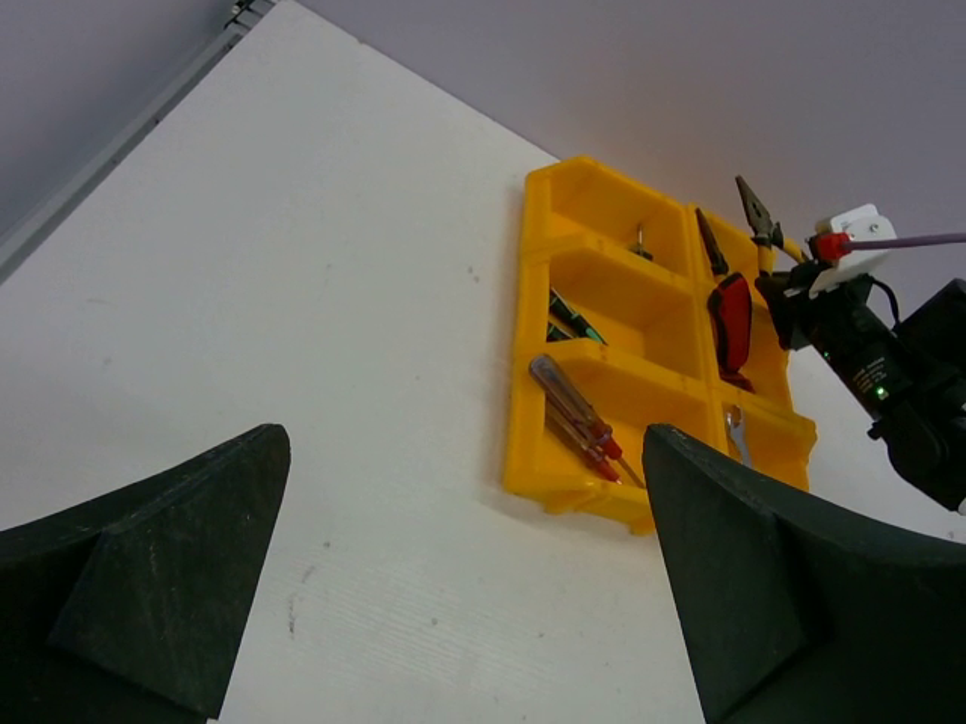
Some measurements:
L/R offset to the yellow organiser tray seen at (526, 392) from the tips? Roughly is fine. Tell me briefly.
Should be 4 centimeters to the right.
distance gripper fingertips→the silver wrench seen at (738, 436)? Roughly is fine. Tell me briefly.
Approximately 44 centimeters.
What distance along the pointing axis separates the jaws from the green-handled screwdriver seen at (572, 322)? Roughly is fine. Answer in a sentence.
That'd be 32 centimeters.
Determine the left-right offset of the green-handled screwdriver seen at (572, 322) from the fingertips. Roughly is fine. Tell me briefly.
Best guess: 9 centimeters to the right.
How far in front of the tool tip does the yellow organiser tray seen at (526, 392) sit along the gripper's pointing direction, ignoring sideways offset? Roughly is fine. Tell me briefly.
About 21 centimeters along the axis.
